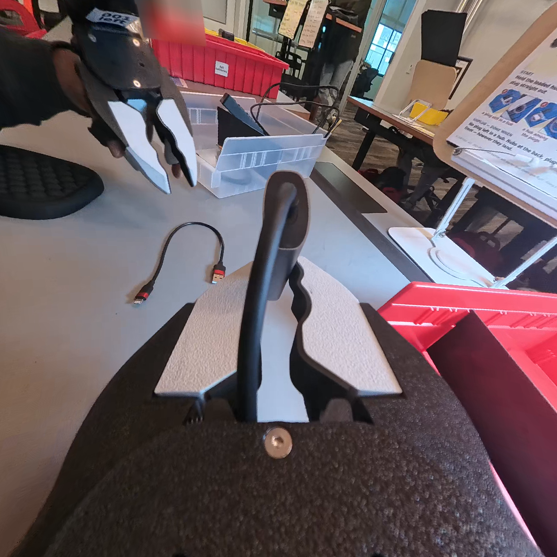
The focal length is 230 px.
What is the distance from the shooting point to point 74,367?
7.35 inches

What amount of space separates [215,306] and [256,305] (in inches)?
1.06

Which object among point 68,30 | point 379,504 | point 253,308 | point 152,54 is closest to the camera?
point 379,504

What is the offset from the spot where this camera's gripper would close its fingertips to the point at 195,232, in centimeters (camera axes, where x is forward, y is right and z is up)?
(19.0, -11.8, 5.7)

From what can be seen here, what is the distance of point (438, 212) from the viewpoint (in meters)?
1.823

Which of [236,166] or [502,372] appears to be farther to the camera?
[236,166]

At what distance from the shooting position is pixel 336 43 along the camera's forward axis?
2768 millimetres

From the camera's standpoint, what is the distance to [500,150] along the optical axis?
0.333 meters

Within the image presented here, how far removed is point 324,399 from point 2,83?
16.62 inches

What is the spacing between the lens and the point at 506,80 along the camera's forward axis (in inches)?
13.43

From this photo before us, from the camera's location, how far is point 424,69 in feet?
5.325

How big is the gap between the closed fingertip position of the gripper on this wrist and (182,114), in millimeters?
252

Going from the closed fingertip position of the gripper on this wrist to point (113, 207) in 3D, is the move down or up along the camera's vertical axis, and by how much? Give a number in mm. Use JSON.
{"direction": "up", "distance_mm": 90}

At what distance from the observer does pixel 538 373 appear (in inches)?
12.02

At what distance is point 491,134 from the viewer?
1.126ft

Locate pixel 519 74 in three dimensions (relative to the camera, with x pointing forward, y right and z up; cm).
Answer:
(33.1, 34.1, 28.8)

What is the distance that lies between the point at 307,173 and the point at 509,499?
1.878 ft

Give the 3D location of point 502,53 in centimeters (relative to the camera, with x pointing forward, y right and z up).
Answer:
(327.9, 314.5, 316.1)

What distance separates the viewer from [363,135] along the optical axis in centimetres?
452.3

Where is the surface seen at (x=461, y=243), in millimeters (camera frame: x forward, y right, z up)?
(1505, 1182, 223)

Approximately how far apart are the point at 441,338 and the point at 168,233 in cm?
36.1

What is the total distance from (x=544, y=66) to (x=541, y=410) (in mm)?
436

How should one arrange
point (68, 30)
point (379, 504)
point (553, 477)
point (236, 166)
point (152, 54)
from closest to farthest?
point (379, 504)
point (553, 477)
point (152, 54)
point (236, 166)
point (68, 30)

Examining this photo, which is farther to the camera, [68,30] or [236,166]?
[68,30]

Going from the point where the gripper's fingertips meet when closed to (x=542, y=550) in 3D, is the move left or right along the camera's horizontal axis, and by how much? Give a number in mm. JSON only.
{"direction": "right", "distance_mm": 199}

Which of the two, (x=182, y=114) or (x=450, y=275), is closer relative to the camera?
(x=182, y=114)
